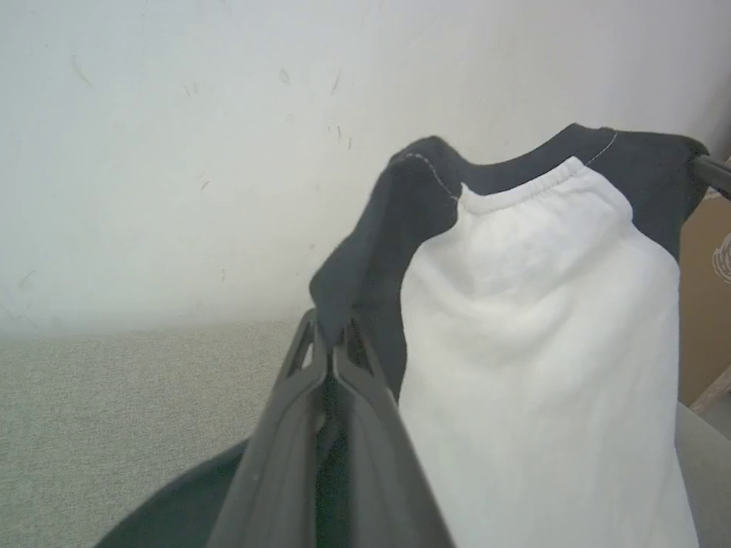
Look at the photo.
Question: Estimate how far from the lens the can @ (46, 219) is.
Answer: not in the image

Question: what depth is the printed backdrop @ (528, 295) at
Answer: not visible

